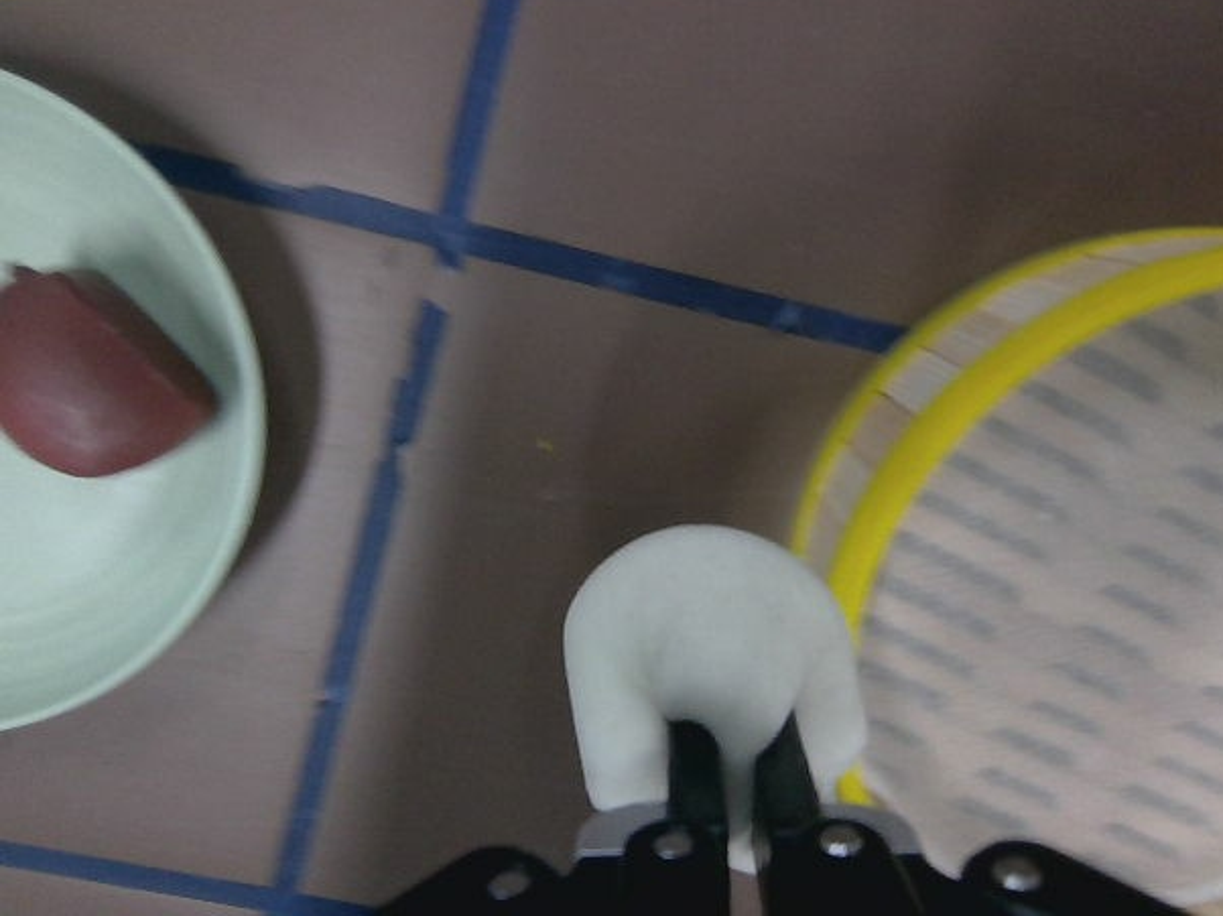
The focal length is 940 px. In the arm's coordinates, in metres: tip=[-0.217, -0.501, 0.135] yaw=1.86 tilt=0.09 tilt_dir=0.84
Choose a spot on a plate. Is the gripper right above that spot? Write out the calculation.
Plate: pixel (110, 561)
Where the gripper would land: (674, 524)
Gap right in the picture ≈ -0.175 m
Gap up in the picture ≈ -0.003 m
Picture right, in the arm's axes = (cos(yaw), sin(yaw)) = (cos(1.86), sin(1.86)) = (-0.285, 0.958)
Picture up, in the arm's axes = (-sin(yaw), cos(yaw)) = (-0.958, -0.285)
Move = gap right · picture right + gap up · picture up = -0.175 · (-0.285, 0.958) + (-0.003) · (-0.958, -0.285) = (0.053, -0.167) m
New position = tip + move = (-0.217, -0.501) + (0.053, -0.167) = (-0.164, -0.668) m
Length of the move = √(0.053² + (-0.167)²) = 0.175 m
Lined up (within 0.02 m)? 0.175 ≥ 0.02, so no
